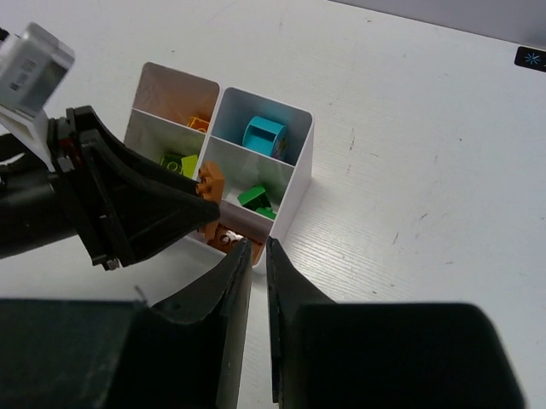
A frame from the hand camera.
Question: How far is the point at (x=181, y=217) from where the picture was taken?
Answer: Close to 0.264 m.

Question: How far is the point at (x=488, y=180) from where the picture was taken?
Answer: Close to 0.403 m.

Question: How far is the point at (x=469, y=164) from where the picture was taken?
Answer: Close to 0.411 m.

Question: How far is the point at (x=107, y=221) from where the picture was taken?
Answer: Close to 0.224 m.

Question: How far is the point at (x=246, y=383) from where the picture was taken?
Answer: Close to 0.362 m.

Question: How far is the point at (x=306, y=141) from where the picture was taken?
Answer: Close to 0.307 m.

